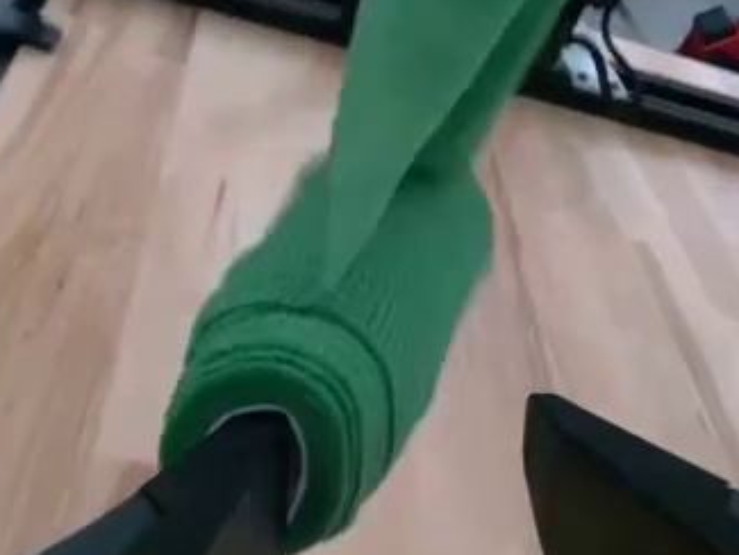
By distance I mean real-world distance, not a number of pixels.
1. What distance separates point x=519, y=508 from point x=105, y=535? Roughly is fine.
That's roughly 28 cm.
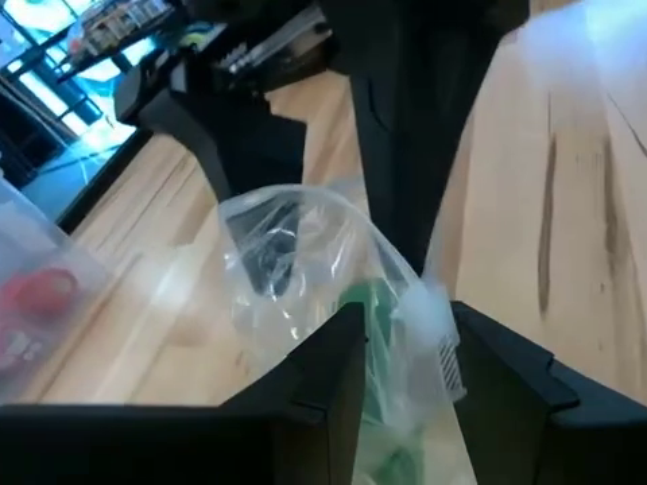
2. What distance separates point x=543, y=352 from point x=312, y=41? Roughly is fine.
That's roughly 12 cm.
